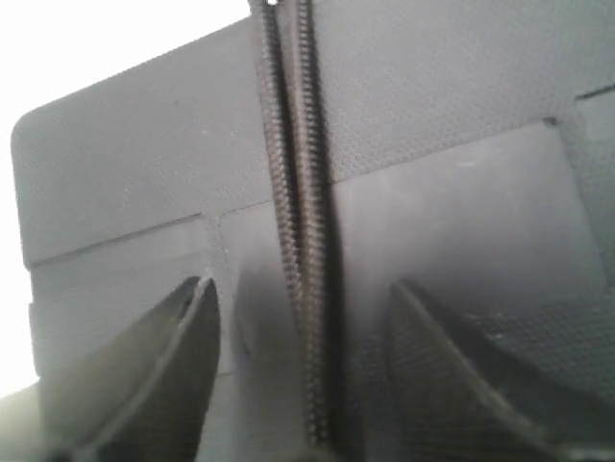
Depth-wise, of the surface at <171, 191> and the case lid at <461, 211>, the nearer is the case lid at <461, 211>.
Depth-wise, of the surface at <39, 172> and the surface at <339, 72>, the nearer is the surface at <339, 72>.
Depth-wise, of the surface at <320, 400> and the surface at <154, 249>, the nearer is the surface at <320, 400>.
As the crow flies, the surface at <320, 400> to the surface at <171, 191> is 2.9 inches.
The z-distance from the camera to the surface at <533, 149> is 4.4 inches.
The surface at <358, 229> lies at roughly 4.9 inches from the camera.
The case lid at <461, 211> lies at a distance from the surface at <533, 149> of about 0.9 inches.
